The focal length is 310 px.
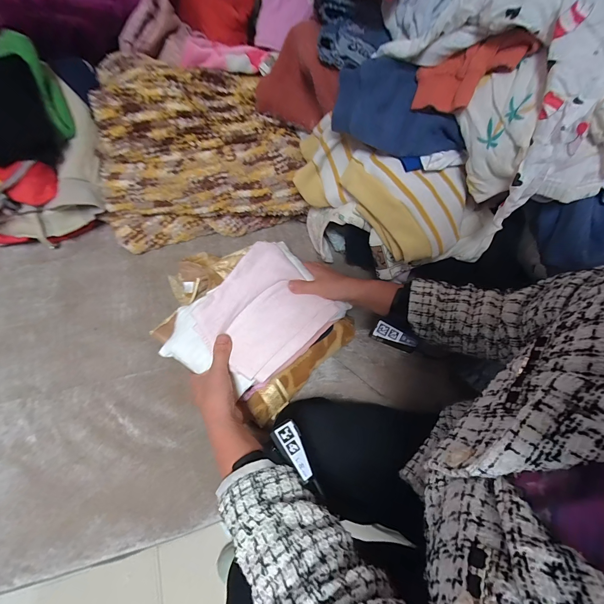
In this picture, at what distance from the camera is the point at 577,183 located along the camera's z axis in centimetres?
36.5

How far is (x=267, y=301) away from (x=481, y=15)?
0.417 m

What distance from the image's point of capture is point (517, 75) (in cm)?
33.6

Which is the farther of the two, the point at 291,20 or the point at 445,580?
the point at 291,20

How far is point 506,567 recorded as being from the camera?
17.1 cm

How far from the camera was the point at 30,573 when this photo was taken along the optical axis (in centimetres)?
44.0

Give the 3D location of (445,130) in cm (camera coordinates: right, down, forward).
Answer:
(18.2, -21.7, 39.2)

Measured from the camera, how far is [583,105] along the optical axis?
1.009ft

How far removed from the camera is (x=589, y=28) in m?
0.287

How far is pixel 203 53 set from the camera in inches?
21.18

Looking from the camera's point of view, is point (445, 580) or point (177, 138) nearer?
point (445, 580)

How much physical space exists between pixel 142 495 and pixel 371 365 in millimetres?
399

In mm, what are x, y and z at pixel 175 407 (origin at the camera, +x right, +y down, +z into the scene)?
(-203, 169, 495)

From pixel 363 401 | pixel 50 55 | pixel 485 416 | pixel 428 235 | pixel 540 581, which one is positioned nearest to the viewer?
pixel 540 581

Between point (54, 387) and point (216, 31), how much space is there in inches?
28.27

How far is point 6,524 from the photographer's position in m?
0.437

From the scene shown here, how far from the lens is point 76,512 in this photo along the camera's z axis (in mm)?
447

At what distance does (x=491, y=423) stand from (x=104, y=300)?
2.018ft

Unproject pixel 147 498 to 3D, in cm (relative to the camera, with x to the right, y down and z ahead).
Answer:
(-22.6, 28.6, 45.1)

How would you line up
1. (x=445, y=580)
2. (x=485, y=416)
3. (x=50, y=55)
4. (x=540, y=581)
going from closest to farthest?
(x=540, y=581)
(x=445, y=580)
(x=485, y=416)
(x=50, y=55)

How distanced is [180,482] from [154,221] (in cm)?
44.6

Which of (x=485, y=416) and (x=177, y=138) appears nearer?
(x=485, y=416)

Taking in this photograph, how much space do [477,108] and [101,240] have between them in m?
0.668
